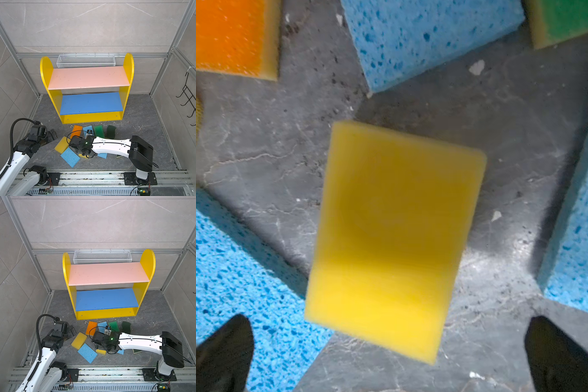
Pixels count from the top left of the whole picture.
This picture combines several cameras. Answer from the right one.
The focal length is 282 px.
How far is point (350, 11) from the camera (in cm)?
13.5
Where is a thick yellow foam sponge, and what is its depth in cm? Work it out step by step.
Position in the image: (389, 238)
Edge pixels: (319, 225), (461, 258)
Size in the image = sqrt((461 - 319)^2 + (258 - 225)^2) = 146 px
Actual size ≈ 6.7 cm
Distance from the camera = focal length * actual size / size in the image = 282 * 6.7 / 146 = 12.9 cm
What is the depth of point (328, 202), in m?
0.132
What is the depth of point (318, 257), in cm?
13.6
